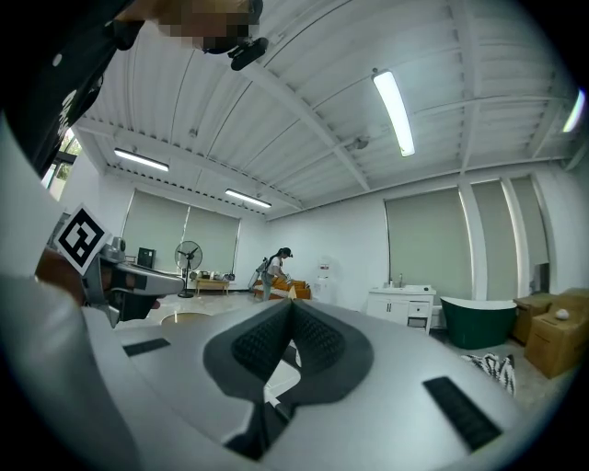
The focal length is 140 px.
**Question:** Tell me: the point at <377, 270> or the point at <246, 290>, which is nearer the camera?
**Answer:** The point at <377, 270>

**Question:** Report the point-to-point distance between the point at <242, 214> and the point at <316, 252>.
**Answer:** Approx. 2.90 metres

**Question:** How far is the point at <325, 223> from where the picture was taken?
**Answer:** Approx. 3.46 metres

